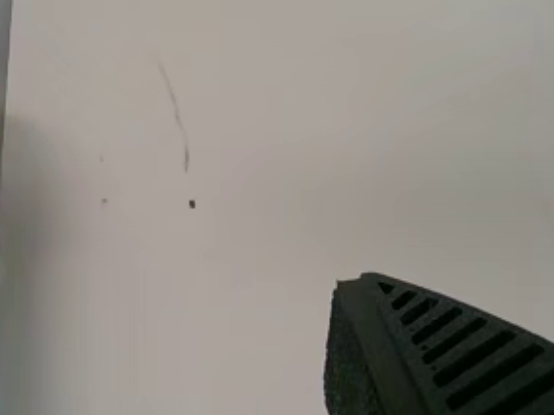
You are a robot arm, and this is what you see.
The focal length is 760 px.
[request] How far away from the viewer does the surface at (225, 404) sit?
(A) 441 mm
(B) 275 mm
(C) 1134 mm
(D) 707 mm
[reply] A
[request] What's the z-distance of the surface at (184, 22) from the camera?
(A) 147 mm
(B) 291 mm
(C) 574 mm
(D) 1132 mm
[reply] C
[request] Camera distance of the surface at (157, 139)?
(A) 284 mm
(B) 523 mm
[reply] B
